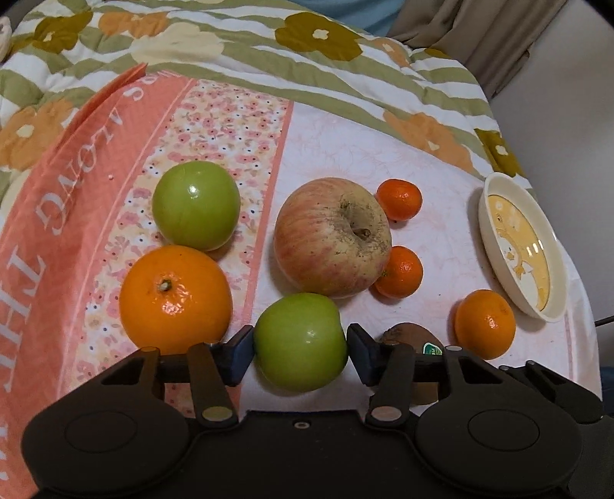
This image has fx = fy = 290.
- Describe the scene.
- A black gripper is over a cloth with pink, floral and white sections, where various fruits and a shallow white bowl with a yellow inside are laid out. A green fruit sits between the gripper's fingers, with other green, red and orange fruits around it. Behind them is a striped fabric with a flower pattern.
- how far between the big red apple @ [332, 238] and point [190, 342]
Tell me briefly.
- It's about 3.4 in.
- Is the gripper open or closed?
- Open, around a green fruit
